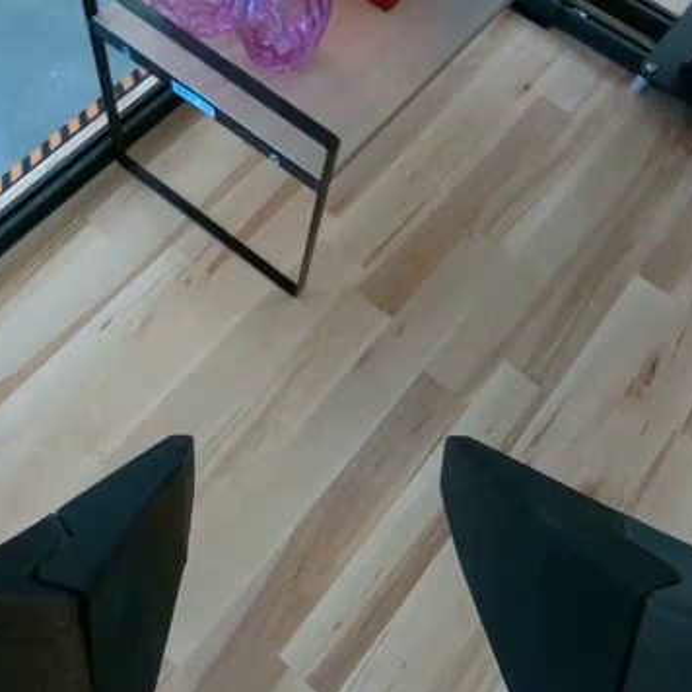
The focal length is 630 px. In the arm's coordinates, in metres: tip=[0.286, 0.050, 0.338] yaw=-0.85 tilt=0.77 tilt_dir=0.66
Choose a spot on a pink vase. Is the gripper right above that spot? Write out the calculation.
Pink vase: at (273, 30)
Where the gripper would land: (262, 593)
Gap right in the image ~ 0.000 m
Gap up in the image ~ 0.306 m
Image right, in the arm's axes = (cos(yaw), sin(yaw)) = (cos(-0.85), sin(-0.85)) = (0.660, -0.751)
Image up, in the arm's axes = (-sin(yaw), cos(yaw)) = (0.751, 0.660)
Move = gap right * image right + gap up * image up = 0.000 * (0.660, -0.751) + 0.306 * (0.751, 0.660) = (0.230, 0.202) m
Goal = tip + move = (0.286, 0.050) + (0.230, 0.202) = (0.516, 0.252) m
Length of the move = sqrt(0.230**2 + 0.202**2) = 0.306 m
Lined up (within 0.02 m)? 0.306 >= 0.02, so no
